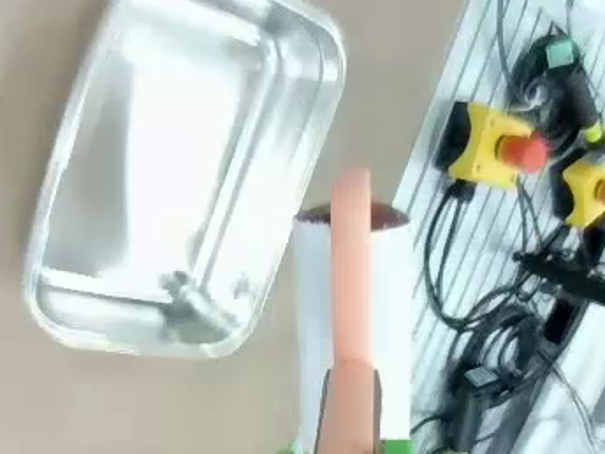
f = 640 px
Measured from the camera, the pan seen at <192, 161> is 353 millimetres away.
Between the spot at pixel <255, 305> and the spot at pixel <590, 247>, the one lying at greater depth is the spot at pixel <590, 247>.
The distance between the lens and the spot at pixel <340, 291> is 191 millimetres.
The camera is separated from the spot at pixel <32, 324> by 326 millimetres.
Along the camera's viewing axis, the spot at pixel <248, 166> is 352 millimetres out.
